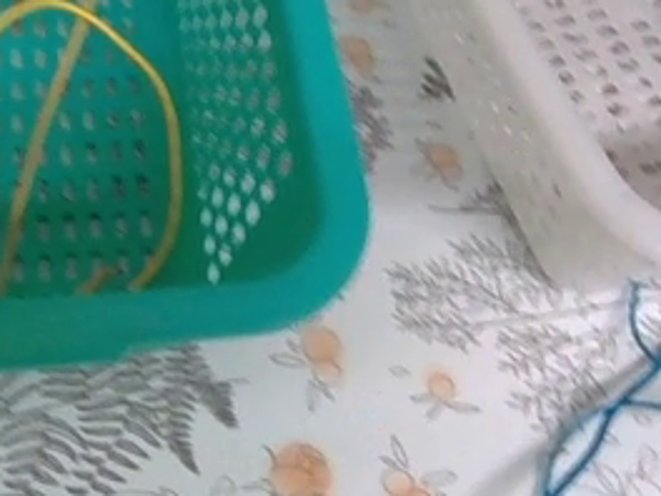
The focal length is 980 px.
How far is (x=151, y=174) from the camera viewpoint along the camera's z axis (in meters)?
0.354

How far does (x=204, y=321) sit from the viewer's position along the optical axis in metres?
0.224

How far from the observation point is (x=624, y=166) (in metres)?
0.392

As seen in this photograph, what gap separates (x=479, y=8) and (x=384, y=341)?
0.121 meters

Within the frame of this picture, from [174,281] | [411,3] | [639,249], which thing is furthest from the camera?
[411,3]

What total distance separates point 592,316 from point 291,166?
0.153 metres

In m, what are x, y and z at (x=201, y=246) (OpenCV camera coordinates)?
(-0.044, -0.001, 0.332)

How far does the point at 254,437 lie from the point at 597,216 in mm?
132

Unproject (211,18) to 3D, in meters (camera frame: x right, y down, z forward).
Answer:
(-0.042, -0.080, 0.335)

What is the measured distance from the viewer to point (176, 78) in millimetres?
371

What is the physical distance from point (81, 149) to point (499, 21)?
0.528ft

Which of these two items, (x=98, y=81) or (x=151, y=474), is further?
(x=98, y=81)

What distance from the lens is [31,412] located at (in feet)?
1.021

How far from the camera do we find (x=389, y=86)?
0.397 meters

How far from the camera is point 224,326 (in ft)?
0.737

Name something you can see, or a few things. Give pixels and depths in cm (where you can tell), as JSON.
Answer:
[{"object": "teal basket", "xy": [294, 251], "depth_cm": 24.7}, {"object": "yellow cable", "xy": [73, 8]}]

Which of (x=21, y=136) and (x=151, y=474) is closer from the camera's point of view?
(x=151, y=474)

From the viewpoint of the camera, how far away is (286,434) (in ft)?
1.065
